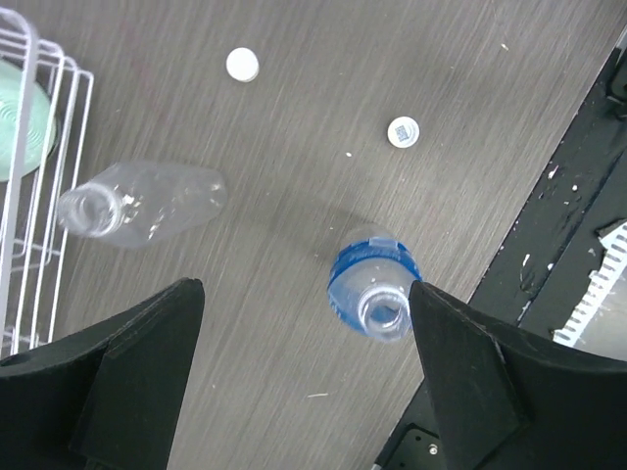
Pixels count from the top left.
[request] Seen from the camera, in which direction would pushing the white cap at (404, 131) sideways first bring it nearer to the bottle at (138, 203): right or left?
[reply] Left.
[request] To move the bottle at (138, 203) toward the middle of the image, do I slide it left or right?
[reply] Right.
